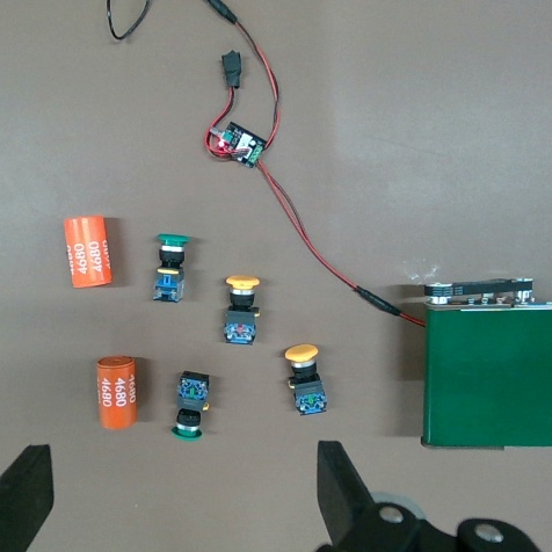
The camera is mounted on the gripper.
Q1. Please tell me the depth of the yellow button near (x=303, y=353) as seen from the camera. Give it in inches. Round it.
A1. Roughly 21 inches

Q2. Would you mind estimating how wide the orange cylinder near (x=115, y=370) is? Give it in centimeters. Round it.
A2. Roughly 5 centimeters

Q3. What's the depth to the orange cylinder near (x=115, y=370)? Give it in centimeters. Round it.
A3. Roughly 53 centimeters

